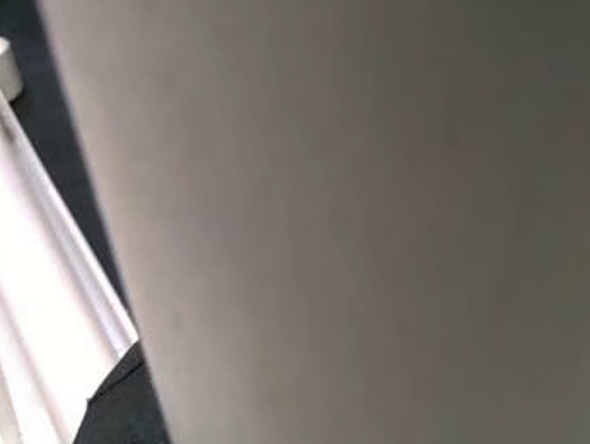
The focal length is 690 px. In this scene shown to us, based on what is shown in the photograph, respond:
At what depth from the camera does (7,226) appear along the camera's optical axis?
1.029ft

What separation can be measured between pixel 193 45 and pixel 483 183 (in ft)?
0.069

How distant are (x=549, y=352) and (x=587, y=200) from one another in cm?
1.3

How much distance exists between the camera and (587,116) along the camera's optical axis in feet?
0.137

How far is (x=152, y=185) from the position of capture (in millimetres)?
52

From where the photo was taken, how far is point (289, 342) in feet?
0.177

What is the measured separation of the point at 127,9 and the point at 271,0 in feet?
0.033

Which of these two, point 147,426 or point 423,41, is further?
point 147,426

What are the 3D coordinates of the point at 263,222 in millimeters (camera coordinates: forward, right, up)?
(49, -2, 0)

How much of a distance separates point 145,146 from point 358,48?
1.8cm

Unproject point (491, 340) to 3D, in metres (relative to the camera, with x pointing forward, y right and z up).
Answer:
(0.051, 0.014, -0.009)

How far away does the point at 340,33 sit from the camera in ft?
0.135

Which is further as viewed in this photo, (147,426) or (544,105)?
(147,426)

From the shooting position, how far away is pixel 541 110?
4.2 cm

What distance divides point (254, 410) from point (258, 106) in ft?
0.090

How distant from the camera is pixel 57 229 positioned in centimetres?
32.0

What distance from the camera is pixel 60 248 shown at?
30.7cm

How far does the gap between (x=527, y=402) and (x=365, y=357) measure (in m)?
0.013

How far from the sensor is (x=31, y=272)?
290 mm

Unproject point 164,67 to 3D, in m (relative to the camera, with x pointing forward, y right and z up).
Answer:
(0.046, -0.009, 0.010)
